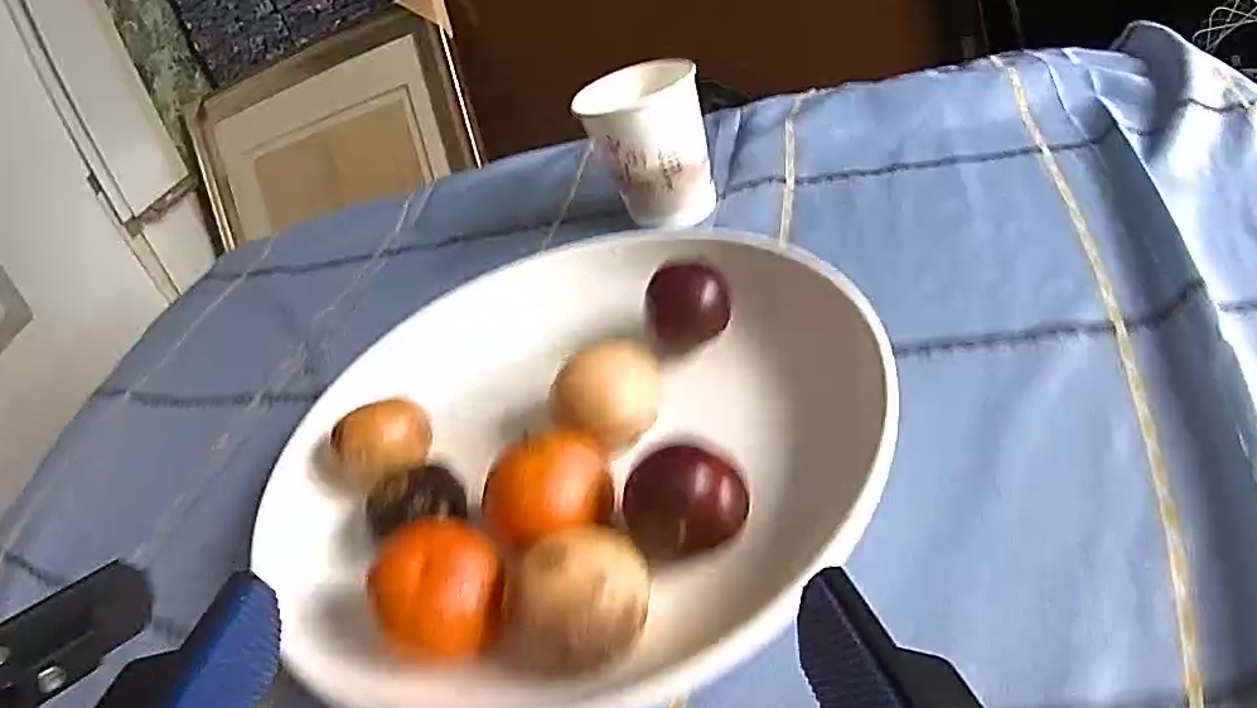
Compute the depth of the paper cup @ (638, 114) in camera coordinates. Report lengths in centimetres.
40.1 centimetres
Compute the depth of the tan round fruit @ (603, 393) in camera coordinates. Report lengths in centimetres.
29.7 centimetres
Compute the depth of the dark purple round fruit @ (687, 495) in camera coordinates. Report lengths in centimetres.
23.3 centimetres
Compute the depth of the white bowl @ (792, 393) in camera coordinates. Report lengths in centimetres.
29.2 centimetres
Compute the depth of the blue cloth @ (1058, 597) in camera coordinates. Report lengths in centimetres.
19.0 centimetres
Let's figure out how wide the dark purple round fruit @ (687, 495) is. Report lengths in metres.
0.039 metres
